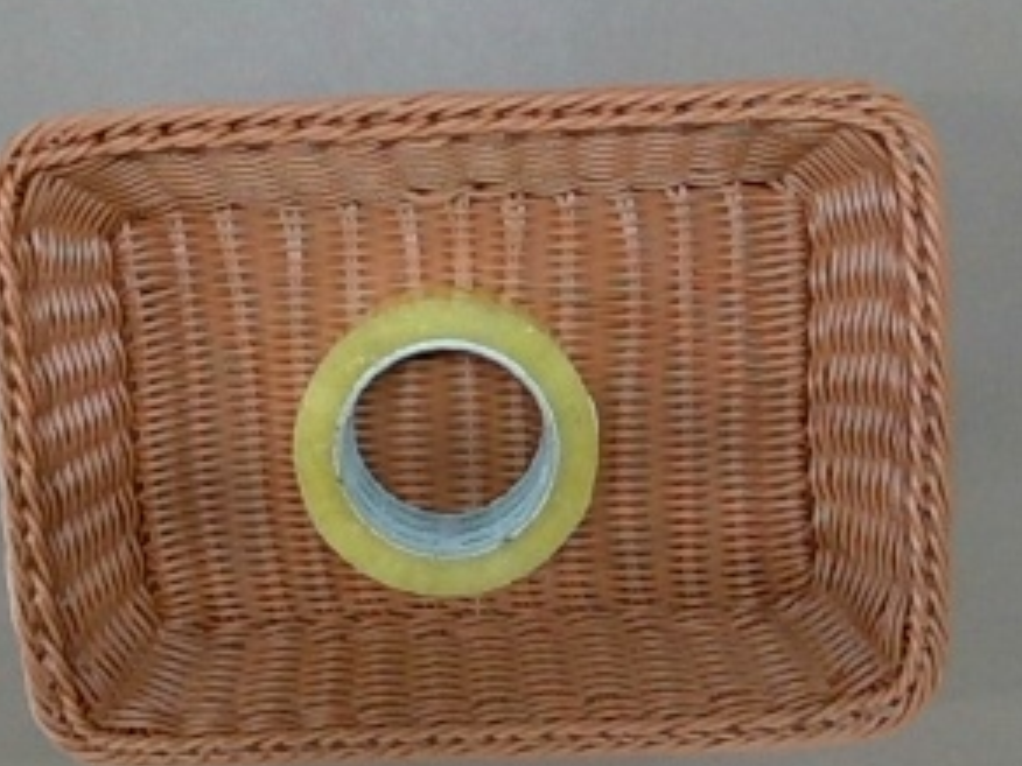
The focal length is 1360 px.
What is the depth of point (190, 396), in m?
0.549
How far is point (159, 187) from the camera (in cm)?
51.7
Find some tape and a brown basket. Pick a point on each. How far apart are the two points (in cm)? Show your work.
Tape: pixel (446, 554), depth ≈ 51.6 cm
Brown basket: pixel (726, 246), depth ≈ 54.2 cm
Gap across the image ≈ 16.3 cm
Depth gap = 54.2 - 51.6 = 2.6 cm
Distance = √(gap across the image² + depth gap²) = √(16.3² + 2.6²) = 16.5 cm
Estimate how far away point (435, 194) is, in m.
0.537
